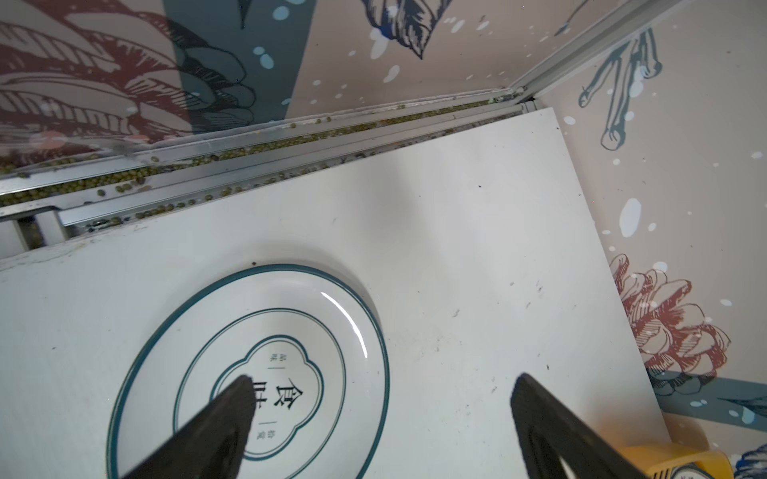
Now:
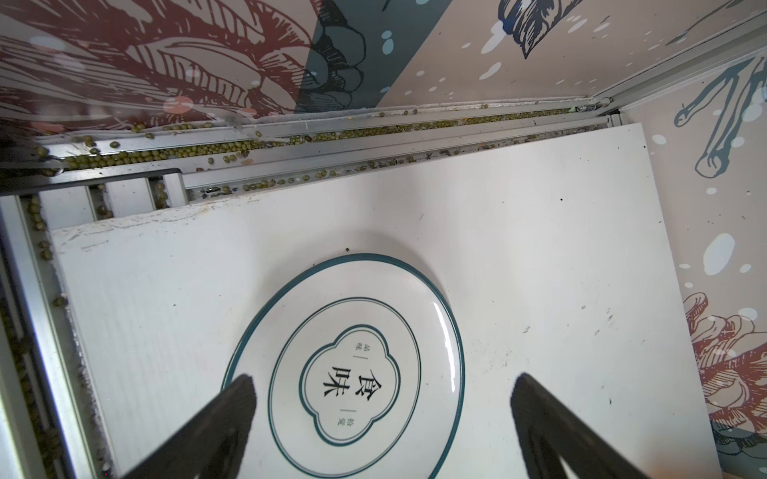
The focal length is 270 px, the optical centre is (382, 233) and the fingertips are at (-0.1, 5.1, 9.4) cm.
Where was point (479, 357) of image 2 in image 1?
[409, 347]
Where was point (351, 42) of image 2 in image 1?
[223, 61]
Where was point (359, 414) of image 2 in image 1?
[280, 424]
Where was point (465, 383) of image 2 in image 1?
[390, 375]
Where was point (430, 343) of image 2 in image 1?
[351, 342]
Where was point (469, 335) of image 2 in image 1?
[396, 327]
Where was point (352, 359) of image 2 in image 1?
[267, 371]
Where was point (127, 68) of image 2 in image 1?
out of view
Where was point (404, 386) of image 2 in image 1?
[329, 389]
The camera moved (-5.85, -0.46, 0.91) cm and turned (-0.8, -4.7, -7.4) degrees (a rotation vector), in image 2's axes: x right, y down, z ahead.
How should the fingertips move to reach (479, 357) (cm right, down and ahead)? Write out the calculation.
Same point in image 1: (409, 347)
Lens distortion: small
Corrected for the turn = (409, 347) rotated by (0.8, 4.7, 7.4) degrees = (417, 348)
Shift in x = 417 - 479 = -62 px
Pixels from centre = 417 - 382 = 35 px
Depth = (focal length * move right - pixels from centre * move ahead) / shift = (270 * (-5.85) - 35 * 0.91) / (-62) = (-1579.5 - 31.85) / (-62) = -1611.35 / (-62) = 26.0 cm
Right of the camera: about 9.4 cm
Down from the camera: about 11.2 cm
Offset = (right, down, depth) - fingertips = (9.4, 11.2, 26.0) - (-0.1, 5.1, 9.4) = (9.5, 6.1, 16.6) cm
Between the fingers? no
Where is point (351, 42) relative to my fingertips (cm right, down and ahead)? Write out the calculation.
Same point in image 1: (223, 61)
Lens distortion: small
Corrected for the turn = (223, 61) rotated by (0.8, 4.7, 7.4) degrees = (273, 46)
Shift in x = 273 - 351 = -78 px
Pixels from centre = 273 - 382 = -109 px
Depth = (focal length * move right - pixels from centre * move ahead) / shift = (270 * (-5.85) - (-109) * 0.91) / (-78) = (-1579.5 - (-99.19)) / (-78) = -1480.31 / (-78) = 19.0 cm
Right of the camera: about -2.1 cm
Down from the camera: about -12.6 cm
Offset = (right, down, depth) - fingertips = (-2.1, -12.6, 19.0) - (-0.1, 5.1, 9.4) = (-2.0, -17.7, 9.6) cm
Between the fingers? no
